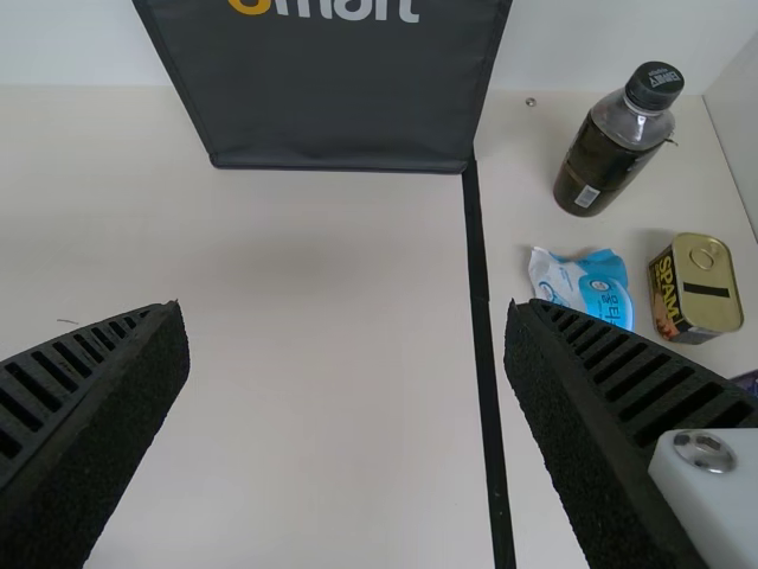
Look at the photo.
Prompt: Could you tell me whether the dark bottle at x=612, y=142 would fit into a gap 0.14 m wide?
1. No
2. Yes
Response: 2

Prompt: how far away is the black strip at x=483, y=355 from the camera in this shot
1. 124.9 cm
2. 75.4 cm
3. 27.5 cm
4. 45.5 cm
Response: 4

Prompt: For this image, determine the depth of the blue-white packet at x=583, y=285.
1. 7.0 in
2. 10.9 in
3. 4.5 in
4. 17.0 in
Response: 4

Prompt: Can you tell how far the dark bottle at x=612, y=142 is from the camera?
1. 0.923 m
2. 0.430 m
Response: 2

